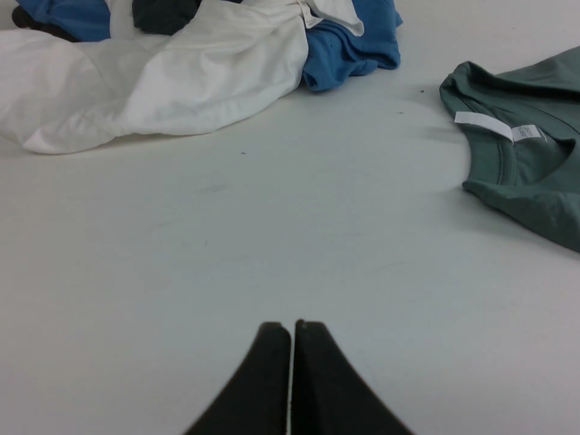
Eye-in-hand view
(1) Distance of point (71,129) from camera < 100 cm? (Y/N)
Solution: Y
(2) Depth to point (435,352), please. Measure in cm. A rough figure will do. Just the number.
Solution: 29
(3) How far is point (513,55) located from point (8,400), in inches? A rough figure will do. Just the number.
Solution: 22
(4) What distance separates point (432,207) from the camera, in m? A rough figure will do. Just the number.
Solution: 0.38
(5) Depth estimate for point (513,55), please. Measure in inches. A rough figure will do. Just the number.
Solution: 23
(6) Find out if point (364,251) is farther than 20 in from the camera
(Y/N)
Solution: N
